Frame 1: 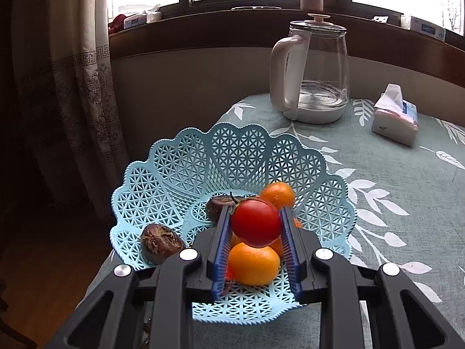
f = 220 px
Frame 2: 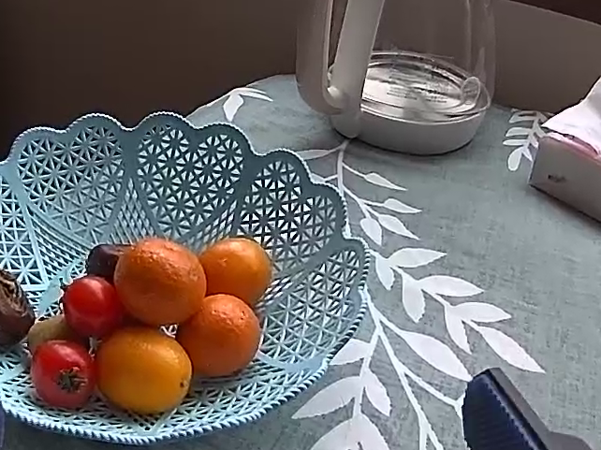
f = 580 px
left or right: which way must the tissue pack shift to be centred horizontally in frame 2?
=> left
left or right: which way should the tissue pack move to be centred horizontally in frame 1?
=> left
